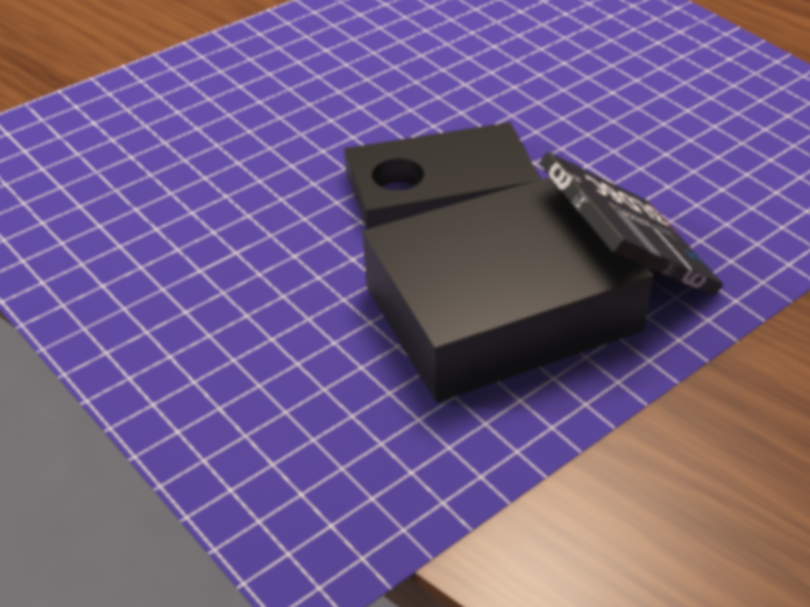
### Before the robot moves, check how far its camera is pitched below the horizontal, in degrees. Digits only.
44

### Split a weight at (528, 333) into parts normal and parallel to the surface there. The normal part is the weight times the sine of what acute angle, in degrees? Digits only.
0

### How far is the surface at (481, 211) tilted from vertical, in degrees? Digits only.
90

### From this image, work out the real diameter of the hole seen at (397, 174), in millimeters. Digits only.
25

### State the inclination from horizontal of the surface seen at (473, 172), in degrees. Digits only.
0

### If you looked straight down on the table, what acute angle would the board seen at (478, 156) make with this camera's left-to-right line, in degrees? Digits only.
14

